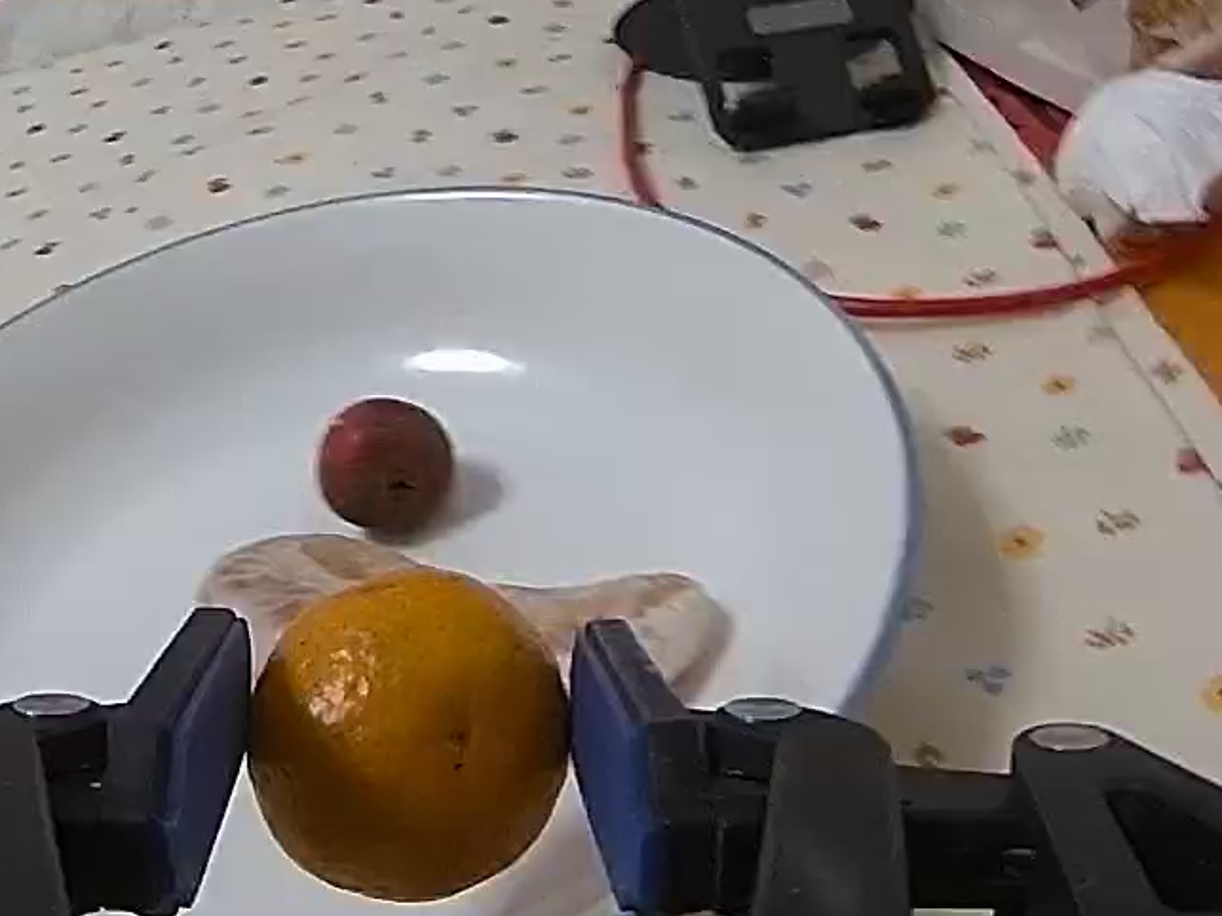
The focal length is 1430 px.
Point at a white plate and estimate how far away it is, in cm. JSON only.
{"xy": [643, 392], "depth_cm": 27.3}
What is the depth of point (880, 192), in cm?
34.8
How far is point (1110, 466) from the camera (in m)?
0.24
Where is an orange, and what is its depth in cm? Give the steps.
Location: (400, 709)
Edge pixels: (356, 586), (459, 892)
Span in the image = sqrt((459 - 356)^2 + (892 - 586)^2) = 323 px
True span ≈ 3.1 cm
Distance = focal length * true span / span in the image = 1430 * 3.1 / 323 = 13.7 cm
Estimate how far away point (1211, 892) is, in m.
0.07
